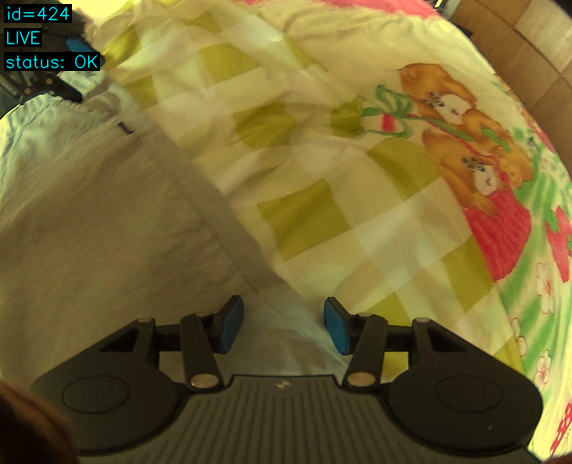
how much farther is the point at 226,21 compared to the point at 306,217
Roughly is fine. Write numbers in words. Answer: Fifty-five millimetres
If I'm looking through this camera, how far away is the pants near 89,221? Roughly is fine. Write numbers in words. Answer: One hundred fifty-eight millimetres
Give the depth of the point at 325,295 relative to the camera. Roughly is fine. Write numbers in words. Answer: One hundred seventy-one millimetres
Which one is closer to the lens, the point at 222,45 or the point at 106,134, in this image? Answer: The point at 106,134
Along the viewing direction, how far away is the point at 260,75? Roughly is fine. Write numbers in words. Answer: Two hundred thirty millimetres
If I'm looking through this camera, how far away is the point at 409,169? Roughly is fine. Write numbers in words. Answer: Two hundred eleven millimetres
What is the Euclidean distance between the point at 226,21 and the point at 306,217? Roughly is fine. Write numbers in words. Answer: Two hundred eighty millimetres
